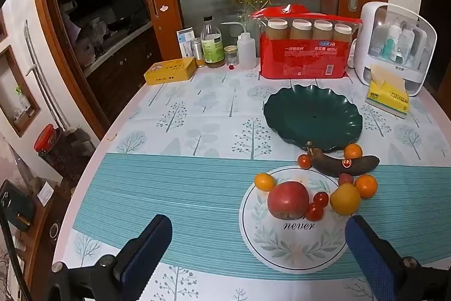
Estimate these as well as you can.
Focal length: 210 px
Before I do anything, I need to know how wide the large red apple at <287, 201> is. [cm]
Answer: 6.4
Between the yellow box at <180, 69> and the large red apple at <287, 201>, which is nearer the lens?
Answer: large red apple
